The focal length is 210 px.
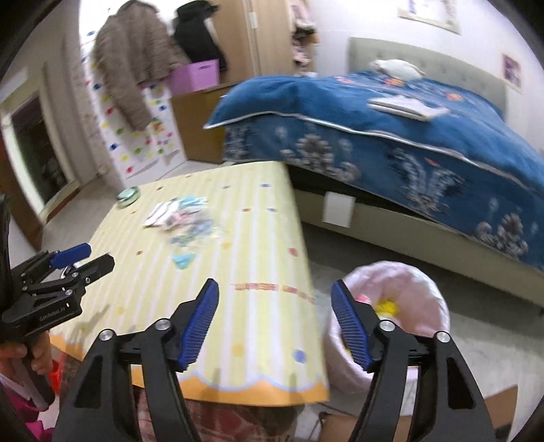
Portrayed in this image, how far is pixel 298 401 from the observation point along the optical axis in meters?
0.154

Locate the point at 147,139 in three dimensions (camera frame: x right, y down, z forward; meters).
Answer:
(-0.972, -0.697, 1.269)

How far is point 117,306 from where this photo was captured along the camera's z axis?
0.230 metres

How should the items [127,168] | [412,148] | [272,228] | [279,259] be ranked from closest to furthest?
1. [279,259]
2. [272,228]
3. [412,148]
4. [127,168]

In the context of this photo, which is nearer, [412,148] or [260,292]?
[260,292]

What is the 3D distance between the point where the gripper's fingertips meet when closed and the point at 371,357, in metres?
0.078

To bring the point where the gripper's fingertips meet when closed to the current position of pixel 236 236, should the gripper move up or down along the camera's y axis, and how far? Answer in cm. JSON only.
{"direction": "up", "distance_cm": 2.8}

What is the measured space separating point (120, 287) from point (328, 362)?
1.327 ft

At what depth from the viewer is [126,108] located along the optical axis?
911mm

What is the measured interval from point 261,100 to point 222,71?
1.305 m

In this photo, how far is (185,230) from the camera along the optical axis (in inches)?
13.18

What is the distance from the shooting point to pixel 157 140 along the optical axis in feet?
4.430

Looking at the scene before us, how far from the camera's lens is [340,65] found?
1.763 meters

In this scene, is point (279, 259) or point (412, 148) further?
point (412, 148)

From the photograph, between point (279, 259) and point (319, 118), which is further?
point (319, 118)

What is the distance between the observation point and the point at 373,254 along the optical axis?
76.5cm

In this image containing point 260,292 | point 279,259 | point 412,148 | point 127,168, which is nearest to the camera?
point 260,292

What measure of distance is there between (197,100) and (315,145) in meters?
1.151

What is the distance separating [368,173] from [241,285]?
1.325 feet

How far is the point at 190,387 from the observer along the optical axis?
0.516 feet

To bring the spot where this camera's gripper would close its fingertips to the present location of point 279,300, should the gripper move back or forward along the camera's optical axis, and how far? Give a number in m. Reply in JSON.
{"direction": "forward", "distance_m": 0.109}

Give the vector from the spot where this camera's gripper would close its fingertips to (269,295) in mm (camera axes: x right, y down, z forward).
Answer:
(-7, 39, 111)

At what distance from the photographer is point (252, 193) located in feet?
1.306

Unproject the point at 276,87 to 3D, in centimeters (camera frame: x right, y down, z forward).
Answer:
(0.4, -37.0, 44.9)

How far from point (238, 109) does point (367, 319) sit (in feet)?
1.876

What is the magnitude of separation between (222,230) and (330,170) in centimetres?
34.4

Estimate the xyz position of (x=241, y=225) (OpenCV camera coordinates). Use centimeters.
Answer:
(-5.3, -0.8, 33.0)
